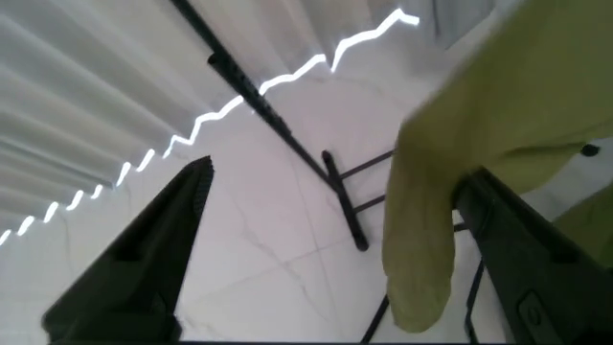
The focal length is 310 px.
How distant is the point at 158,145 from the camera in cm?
153.2

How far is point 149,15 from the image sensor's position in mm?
1057

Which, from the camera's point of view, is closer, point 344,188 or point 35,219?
point 344,188

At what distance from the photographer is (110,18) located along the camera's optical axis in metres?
1.04

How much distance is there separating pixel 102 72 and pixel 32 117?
0.34 meters

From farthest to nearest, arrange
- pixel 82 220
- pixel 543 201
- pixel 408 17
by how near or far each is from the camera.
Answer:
pixel 82 220 → pixel 408 17 → pixel 543 201

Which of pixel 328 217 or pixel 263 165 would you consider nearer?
pixel 328 217

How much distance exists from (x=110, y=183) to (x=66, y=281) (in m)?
0.50

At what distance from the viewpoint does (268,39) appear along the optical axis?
128.9 centimetres

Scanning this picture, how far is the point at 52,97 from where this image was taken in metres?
1.16

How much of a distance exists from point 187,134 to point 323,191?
2.577ft

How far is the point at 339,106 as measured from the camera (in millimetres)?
1306

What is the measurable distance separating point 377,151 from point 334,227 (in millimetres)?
321

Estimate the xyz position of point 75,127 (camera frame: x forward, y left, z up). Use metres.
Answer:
(1.306, 0.971, 0.195)

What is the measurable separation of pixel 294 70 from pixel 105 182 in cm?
112.3

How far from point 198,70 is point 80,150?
2.227 feet

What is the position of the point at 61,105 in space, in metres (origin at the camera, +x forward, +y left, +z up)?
(1.204, 0.948, 0.267)

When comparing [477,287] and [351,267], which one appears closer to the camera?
[477,287]

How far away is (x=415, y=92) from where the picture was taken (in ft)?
3.92

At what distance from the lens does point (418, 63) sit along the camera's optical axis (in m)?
1.24

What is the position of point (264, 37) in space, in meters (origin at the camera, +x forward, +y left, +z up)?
(1.276, 0.164, 0.559)

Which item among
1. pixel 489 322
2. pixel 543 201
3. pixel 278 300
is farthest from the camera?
pixel 278 300

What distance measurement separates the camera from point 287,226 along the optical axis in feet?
3.86
